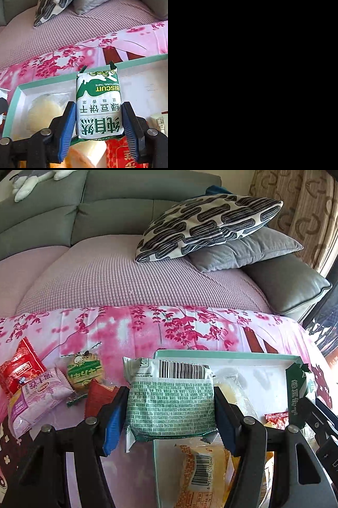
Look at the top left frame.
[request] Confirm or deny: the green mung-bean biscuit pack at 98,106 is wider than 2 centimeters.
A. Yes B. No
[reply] A. Yes
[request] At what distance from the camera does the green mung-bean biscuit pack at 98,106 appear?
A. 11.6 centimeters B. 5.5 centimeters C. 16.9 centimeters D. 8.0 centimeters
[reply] A. 11.6 centimeters
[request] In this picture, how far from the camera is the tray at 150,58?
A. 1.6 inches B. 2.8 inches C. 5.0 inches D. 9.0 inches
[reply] D. 9.0 inches
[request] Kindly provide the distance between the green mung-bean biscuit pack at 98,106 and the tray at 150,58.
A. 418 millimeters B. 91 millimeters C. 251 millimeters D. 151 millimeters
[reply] D. 151 millimeters
